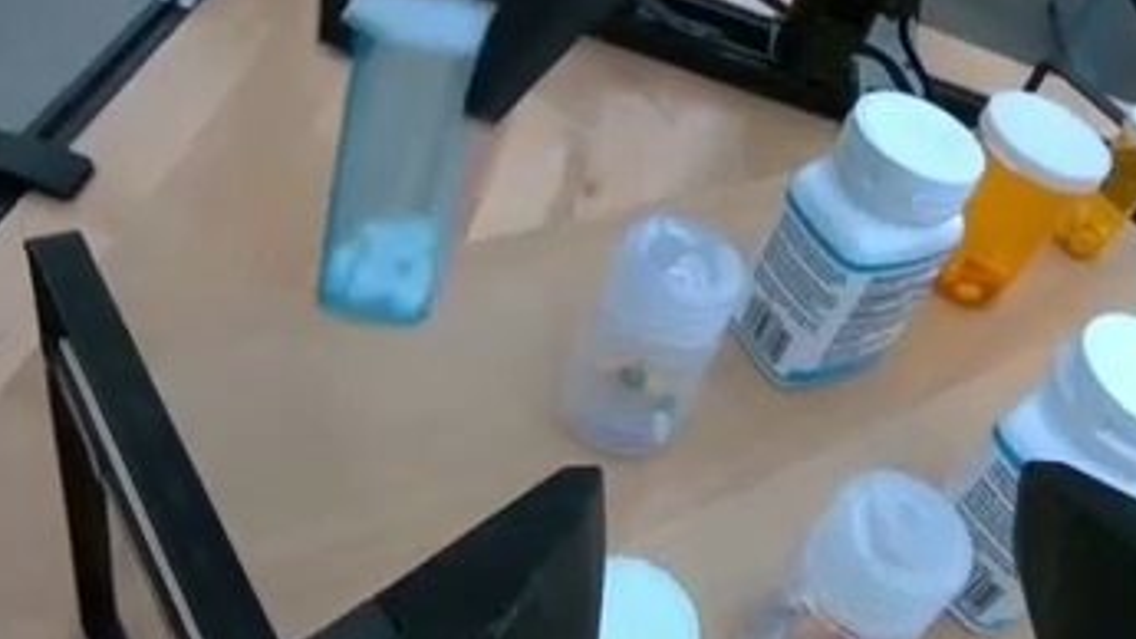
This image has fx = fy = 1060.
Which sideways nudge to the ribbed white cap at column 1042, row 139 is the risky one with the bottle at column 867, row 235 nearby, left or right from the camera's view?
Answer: left
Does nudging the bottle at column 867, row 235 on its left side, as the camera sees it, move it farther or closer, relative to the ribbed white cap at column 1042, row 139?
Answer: closer
